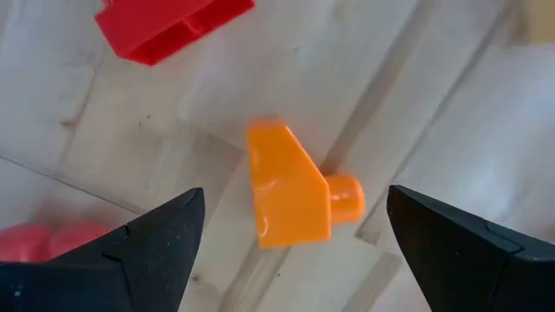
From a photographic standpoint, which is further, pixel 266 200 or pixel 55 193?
pixel 55 193

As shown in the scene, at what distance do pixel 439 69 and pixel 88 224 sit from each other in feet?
0.740

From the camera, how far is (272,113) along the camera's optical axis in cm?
16.1

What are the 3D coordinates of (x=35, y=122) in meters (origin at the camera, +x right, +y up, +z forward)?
(-0.133, 0.018, 0.155)

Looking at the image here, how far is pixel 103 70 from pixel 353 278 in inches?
7.86

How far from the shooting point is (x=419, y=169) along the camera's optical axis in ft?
0.574

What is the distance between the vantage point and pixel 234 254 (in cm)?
18.5

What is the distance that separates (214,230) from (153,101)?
0.281 feet

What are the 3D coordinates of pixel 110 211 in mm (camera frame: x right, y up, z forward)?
(-102, -34, 172)

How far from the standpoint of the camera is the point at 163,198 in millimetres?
171

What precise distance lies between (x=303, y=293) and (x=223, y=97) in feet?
0.465

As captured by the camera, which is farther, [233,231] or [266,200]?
[233,231]

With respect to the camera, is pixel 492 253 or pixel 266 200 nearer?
pixel 492 253

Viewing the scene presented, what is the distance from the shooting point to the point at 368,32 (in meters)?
0.152

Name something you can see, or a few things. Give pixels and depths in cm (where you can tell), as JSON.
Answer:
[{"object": "red brick", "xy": [169, 25]}, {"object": "wooden table", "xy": [408, 78], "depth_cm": 15.9}, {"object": "orange brick", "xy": [290, 192], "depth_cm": 14.1}]

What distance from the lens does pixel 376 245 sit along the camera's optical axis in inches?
7.42

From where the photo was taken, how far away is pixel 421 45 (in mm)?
155

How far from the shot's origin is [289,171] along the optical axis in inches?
5.42
